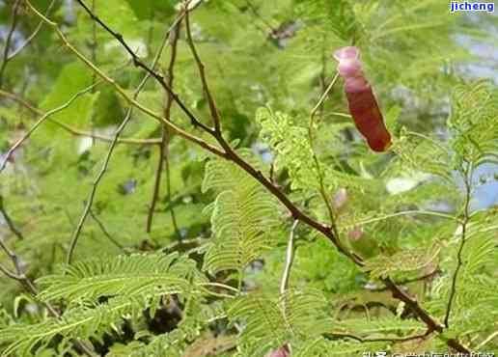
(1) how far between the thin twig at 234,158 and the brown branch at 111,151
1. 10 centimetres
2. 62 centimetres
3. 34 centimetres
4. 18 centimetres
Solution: 3
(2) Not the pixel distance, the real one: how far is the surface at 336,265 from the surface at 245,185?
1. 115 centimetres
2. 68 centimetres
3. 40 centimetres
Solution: 3
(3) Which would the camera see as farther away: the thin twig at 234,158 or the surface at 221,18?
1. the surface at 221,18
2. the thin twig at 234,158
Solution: 1
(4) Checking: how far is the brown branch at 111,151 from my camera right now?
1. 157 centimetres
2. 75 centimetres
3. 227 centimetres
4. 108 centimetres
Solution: 1
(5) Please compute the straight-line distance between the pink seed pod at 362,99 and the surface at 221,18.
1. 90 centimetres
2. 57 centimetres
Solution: 1
